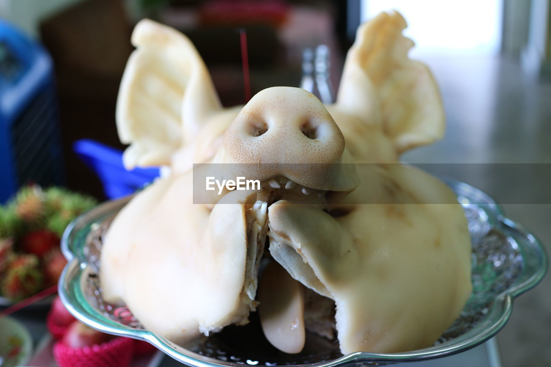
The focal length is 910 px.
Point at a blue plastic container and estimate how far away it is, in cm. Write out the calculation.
Position in the image: (112, 168)
Edge pixels: (75, 144), (142, 187)
Span in pixels = √((142 - 75)² + (187 - 144)²) = 80 px
Actual span ≈ 12.7 cm
Distance = focal length × actual span / span in pixels = 910 × 12.7 / 80 = 144.5 cm
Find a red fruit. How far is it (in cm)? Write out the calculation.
Position in the image: (83, 336)
Edge pixels: (63, 335), (113, 337)
Span in pixels = √((113 - 63)² + (337 - 335)²) = 50 px
Actual span ≈ 6.1 cm
Distance = focal length × actual span / span in pixels = 910 × 6.1 / 50 = 111.0 cm
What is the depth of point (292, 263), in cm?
82.2
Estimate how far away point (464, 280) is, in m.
0.949
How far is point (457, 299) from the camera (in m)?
0.937
